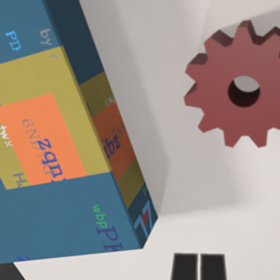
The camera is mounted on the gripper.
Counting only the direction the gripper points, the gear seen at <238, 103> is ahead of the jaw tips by 4.8 cm.
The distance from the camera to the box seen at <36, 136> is 16.0 cm.
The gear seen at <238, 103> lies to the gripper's right.
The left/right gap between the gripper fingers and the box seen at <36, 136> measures 6.8 cm to the left.
